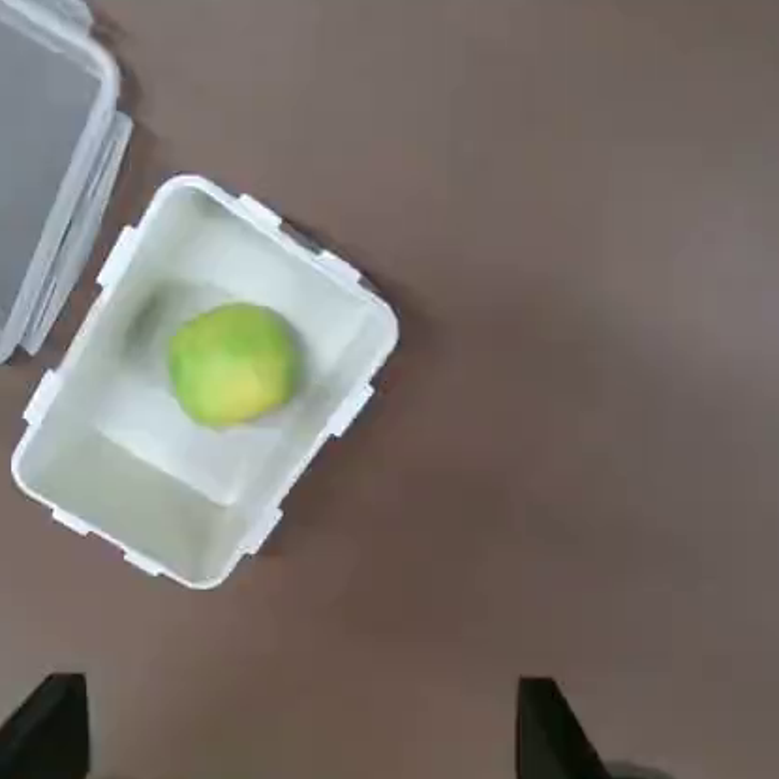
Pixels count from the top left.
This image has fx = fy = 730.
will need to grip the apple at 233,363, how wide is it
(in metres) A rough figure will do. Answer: 0.08 metres
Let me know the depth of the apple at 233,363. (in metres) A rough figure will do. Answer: 0.45 metres
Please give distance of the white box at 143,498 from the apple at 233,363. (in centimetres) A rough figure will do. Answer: 13 centimetres
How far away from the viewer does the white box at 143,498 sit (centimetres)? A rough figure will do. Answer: 51 centimetres
